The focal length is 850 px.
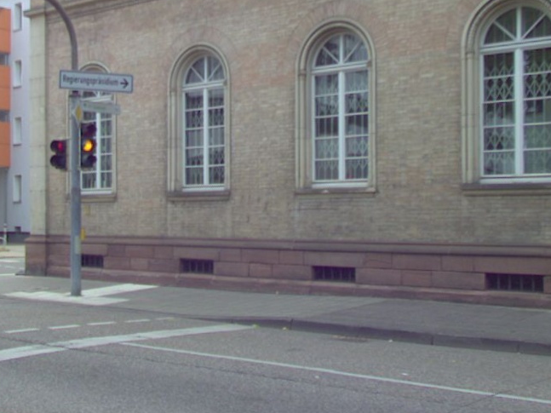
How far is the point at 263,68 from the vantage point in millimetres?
15533

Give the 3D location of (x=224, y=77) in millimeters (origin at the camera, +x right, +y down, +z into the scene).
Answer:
(-983, -2348, 15991)

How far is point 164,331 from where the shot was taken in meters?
10.4

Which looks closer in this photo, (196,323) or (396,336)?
(396,336)

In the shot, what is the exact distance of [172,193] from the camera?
1654 centimetres

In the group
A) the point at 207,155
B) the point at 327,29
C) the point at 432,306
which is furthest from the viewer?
the point at 207,155

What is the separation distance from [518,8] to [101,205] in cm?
905

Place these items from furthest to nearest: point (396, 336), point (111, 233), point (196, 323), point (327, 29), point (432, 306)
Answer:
point (111, 233) > point (327, 29) > point (432, 306) > point (196, 323) > point (396, 336)

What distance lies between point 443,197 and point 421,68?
6.67ft

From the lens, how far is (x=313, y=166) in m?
15.2

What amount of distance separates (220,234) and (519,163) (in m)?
5.54

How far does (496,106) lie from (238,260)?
5172 millimetres

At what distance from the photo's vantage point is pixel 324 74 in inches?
598

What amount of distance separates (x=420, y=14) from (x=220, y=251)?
546cm

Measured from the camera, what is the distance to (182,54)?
54.5 ft

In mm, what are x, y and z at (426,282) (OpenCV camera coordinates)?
(2313, 1151, 13711)

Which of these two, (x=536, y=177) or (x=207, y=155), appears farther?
(x=207, y=155)

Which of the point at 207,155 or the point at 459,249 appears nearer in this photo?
the point at 459,249

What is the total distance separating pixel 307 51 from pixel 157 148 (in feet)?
12.4

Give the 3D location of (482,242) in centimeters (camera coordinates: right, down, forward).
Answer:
(306, 53, 1331)

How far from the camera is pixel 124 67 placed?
1750 cm

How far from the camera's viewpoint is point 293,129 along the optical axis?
15.2m

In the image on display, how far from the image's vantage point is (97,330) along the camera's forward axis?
34.2ft
